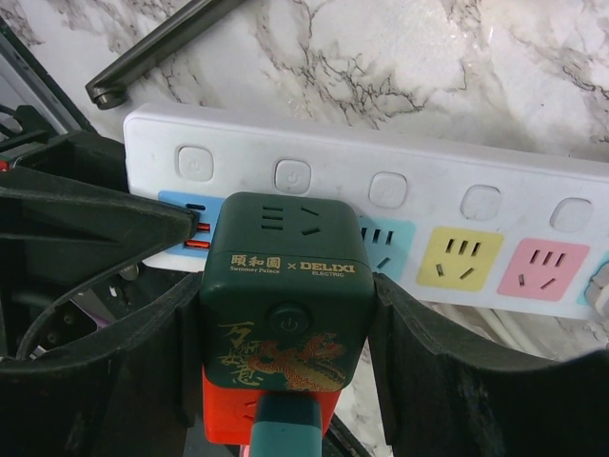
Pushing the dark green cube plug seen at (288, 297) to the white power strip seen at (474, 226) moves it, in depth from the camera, farther
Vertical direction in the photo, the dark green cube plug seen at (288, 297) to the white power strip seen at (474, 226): up.
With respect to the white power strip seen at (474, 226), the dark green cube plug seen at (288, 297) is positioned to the left in the frame.
